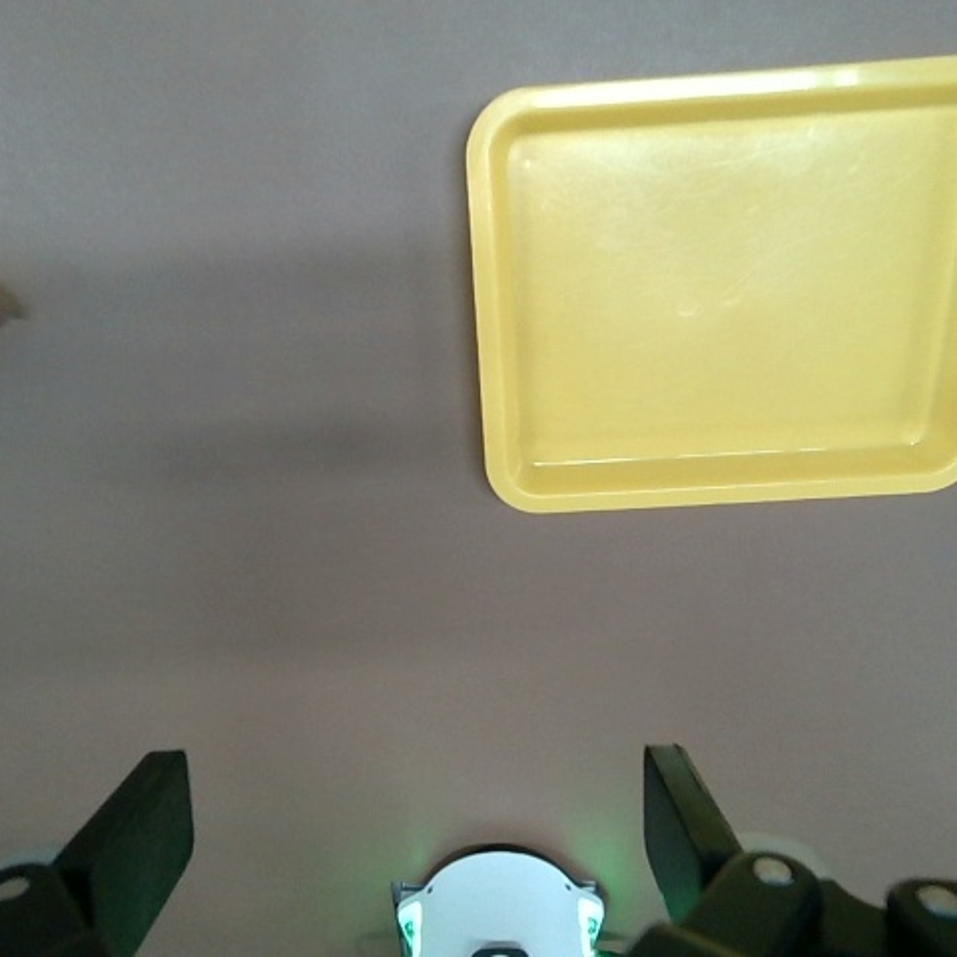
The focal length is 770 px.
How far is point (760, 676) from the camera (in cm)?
61.2
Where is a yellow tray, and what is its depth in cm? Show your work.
Pixel: (746, 278)
Edges: (757, 72), (782, 498)
Apparent size = sqrt((782 - 757)**2 + (498 - 72)**2) = 427 px
Actual size ~ 26.3 cm
Depth = focal length * actual size / apparent size = 770 * 26.3 / 427 = 47.4 cm
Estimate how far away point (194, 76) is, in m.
0.453
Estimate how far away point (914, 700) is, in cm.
61.9
